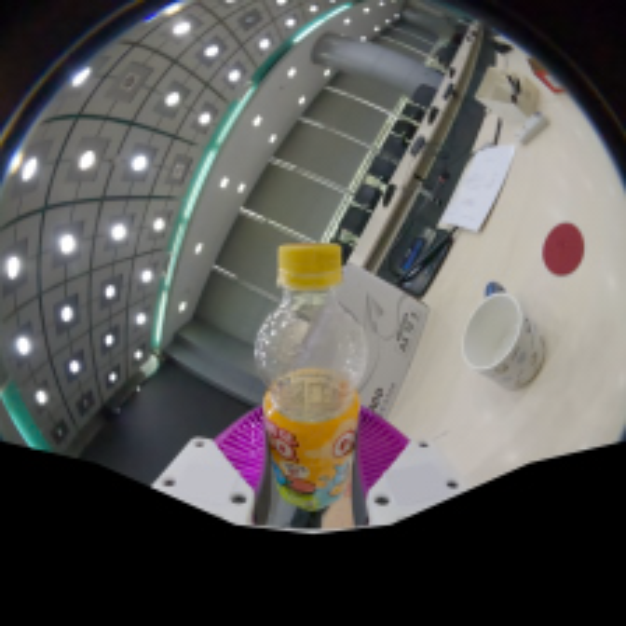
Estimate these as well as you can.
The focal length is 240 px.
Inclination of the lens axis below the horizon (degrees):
4
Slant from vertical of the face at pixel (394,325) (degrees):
2
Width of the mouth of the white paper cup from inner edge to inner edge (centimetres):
8.9
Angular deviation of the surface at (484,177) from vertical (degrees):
88
